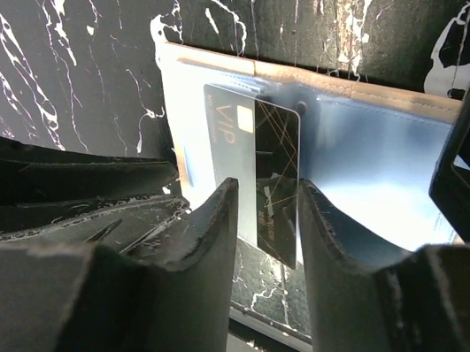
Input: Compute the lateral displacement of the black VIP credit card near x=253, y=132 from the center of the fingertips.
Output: Left 0.007 meters
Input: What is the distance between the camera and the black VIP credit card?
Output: 0.159 meters
